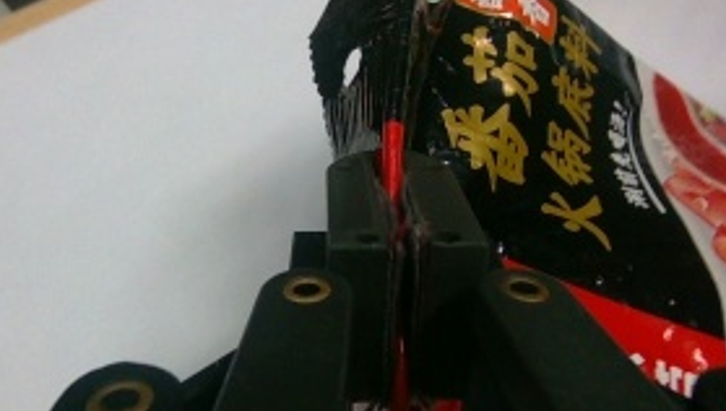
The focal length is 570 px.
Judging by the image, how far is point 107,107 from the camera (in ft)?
0.926

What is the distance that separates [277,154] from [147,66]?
10.3 centimetres

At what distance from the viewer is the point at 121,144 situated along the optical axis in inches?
10.51

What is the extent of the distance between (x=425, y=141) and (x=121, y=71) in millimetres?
239

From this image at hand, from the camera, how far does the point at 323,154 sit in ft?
0.856

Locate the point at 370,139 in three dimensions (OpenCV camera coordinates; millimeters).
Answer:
(1, -13, 111)

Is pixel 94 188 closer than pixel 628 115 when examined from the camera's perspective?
No

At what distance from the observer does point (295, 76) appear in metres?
0.294

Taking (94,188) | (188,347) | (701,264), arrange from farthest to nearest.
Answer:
(94,188)
(188,347)
(701,264)

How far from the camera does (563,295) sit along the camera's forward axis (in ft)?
0.239

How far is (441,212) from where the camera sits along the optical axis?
84 mm

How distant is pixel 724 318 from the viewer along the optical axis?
12.4cm

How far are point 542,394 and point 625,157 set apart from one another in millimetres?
111

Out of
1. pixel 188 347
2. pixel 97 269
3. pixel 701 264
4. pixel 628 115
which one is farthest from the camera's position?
pixel 97 269

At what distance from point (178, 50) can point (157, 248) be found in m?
0.133

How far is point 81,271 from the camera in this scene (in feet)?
0.734

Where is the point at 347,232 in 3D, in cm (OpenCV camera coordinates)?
(-0.2, 0.4, 8.0)

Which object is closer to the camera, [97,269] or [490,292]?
[490,292]

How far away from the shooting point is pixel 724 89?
24.8cm

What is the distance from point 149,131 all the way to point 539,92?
198 millimetres

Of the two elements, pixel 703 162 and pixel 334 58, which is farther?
pixel 703 162

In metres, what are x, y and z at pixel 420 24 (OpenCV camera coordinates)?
(0.012, -0.038, 0.119)

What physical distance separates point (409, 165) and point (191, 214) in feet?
0.532
